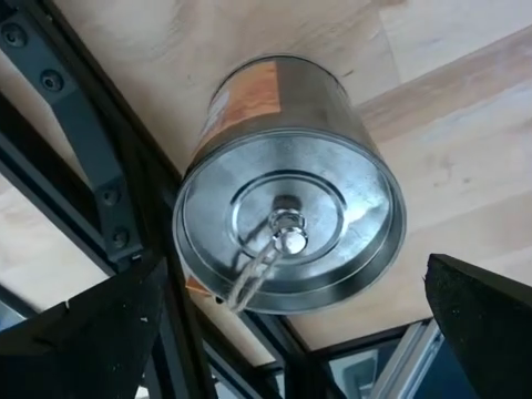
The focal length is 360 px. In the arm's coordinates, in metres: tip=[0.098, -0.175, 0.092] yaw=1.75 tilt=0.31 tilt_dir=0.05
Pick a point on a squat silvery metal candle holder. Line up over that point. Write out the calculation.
Squat silvery metal candle holder: pixel (283, 226)
Where the gripper would land: (290, 228)
Error right in the image ≈ -0.002 m
Error up in the image ≈ -0.001 m
Image right, in the arm's axes = (cos(yaw), sin(yaw)) = (cos(1.75), sin(1.75)) = (-0.178, 0.984)
Image up, in the arm's axes = (-sin(yaw), cos(yaw)) = (-0.984, -0.178)
Move = error right · image right + error up · image up = -0.002 · (-0.178, 0.984) + (-0.001) · (-0.984, -0.178) = (0.001, -0.002) m
Target = tip + move = (0.098, -0.175) + (0.001, -0.002) = (0.099, -0.177) m
Distance to move = √(0.001² + (-0.002)²) = 0.002 m
Already lined up (within 0.02 m)? 0.002 < 0.02, so yes
